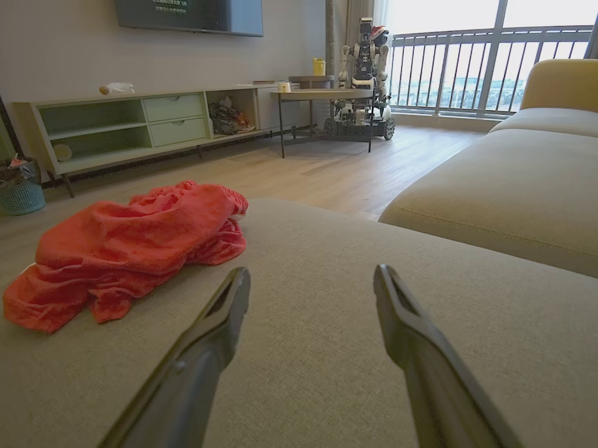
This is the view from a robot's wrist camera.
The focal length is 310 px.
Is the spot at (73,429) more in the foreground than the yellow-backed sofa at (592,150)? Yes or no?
Yes
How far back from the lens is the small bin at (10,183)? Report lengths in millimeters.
1451
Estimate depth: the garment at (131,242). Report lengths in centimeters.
31.9
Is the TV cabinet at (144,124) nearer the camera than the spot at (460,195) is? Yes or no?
No
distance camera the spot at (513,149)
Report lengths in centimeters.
93.5
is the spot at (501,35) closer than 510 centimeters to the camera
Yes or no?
Yes
